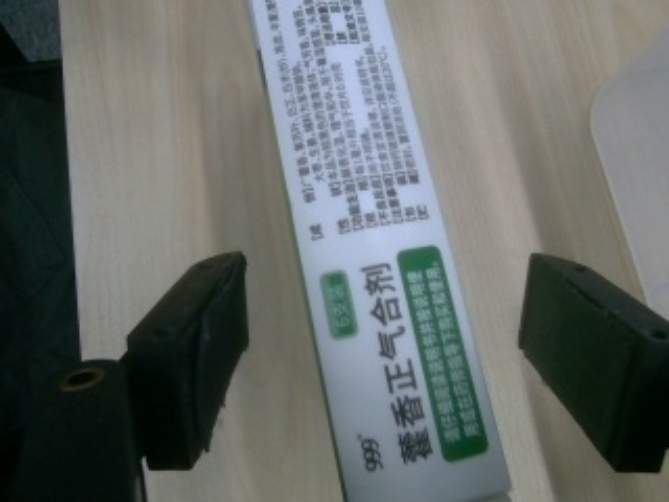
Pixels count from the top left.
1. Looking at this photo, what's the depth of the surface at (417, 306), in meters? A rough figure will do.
Approximately 0.08m.
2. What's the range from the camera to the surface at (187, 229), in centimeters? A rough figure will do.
Approximately 17cm.
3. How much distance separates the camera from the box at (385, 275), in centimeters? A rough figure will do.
Approximately 8cm.
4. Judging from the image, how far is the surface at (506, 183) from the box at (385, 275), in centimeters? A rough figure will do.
Approximately 12cm.
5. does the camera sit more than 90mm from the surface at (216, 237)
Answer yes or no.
Yes.
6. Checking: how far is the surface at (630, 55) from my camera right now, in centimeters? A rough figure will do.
Approximately 20cm.
